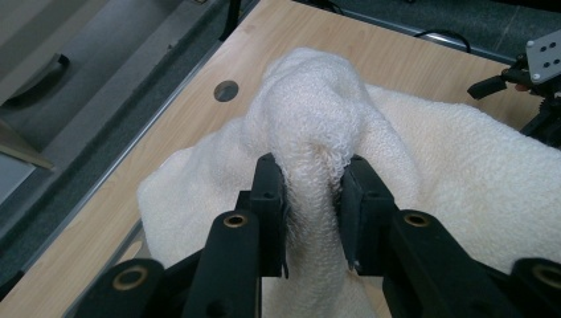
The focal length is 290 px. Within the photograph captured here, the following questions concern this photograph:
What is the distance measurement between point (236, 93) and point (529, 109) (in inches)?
18.01

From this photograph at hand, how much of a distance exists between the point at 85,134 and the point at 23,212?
0.412 metres

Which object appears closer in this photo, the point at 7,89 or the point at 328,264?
the point at 328,264

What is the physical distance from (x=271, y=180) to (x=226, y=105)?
1.497 ft

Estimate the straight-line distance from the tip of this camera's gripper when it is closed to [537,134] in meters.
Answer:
0.350

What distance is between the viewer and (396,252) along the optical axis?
0.220 ft

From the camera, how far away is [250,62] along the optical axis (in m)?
0.549

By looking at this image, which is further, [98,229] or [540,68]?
[98,229]

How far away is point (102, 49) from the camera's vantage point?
5.179 ft

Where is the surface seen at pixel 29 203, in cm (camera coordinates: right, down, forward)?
(-109.1, 19.2, 123.8)

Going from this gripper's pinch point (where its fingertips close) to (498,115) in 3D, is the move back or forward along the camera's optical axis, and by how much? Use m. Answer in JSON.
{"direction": "forward", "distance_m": 0.299}

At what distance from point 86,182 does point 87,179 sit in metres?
0.013

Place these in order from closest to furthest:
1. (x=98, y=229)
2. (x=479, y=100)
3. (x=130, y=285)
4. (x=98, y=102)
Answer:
1. (x=130, y=285)
2. (x=479, y=100)
3. (x=98, y=229)
4. (x=98, y=102)

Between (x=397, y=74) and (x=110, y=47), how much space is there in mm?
1652

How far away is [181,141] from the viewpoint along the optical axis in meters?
0.511

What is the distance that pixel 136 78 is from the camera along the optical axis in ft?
4.685

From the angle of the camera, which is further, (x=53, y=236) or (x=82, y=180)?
(x=82, y=180)

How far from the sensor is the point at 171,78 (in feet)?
4.678

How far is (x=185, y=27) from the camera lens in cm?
150.9

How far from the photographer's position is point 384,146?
0.116 m

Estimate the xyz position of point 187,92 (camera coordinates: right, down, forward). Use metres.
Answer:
(-0.181, -0.130, 0.554)

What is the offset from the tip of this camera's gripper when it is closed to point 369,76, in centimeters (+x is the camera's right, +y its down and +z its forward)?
(14.1, -14.8, 37.0)

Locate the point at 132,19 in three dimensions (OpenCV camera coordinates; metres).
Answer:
(-0.848, -0.803, 1.635)

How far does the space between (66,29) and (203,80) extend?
3.373 ft

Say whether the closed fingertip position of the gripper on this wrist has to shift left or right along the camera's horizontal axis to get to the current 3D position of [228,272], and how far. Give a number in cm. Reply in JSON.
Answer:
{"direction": "left", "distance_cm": 2.0}

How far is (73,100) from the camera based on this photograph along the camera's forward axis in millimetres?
1467

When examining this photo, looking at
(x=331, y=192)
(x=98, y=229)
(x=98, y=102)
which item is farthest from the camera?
(x=98, y=102)
